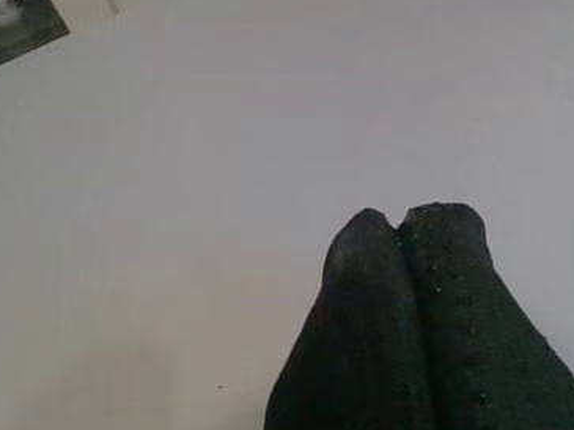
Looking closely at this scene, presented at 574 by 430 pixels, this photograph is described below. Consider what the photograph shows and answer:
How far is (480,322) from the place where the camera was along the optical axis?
6.6 centimetres

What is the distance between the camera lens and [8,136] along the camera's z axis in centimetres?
33.5

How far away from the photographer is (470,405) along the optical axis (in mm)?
60

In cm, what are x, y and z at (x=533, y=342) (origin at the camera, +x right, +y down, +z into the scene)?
(2.7, 1.4, 6.7)

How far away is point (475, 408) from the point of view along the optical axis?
6.0 cm

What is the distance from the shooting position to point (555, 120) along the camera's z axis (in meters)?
0.214

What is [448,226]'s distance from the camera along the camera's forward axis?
0.079 metres

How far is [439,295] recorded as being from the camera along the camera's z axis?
0.231ft

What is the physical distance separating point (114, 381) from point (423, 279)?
140 millimetres

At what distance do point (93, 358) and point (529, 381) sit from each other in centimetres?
16.2

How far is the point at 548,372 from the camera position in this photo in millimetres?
64

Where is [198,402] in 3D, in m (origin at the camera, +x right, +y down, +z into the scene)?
(-0.023, 0.050, 0.176)

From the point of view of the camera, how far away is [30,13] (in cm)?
84.4

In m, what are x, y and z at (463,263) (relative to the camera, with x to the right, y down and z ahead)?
(0.021, 0.006, 0.073)
